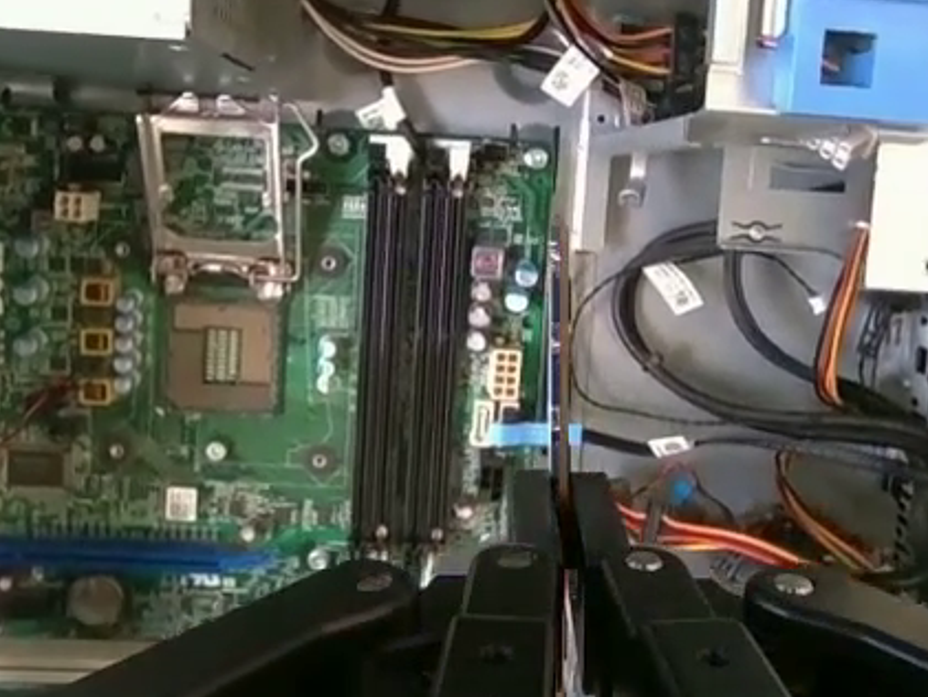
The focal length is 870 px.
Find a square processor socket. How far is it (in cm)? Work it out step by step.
Pixel: (221, 345)
Edge pixels: (166, 357), (278, 357)
Size in the image = 278 − 166 = 112 px
Actual size ≈ 4.1 cm
Distance from the camera = focal length × actual size / size in the image = 870 × 4.1 / 112 = 31.8 cm
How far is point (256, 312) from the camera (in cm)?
31.7
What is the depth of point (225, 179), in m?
0.315
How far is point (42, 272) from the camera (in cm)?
31.4
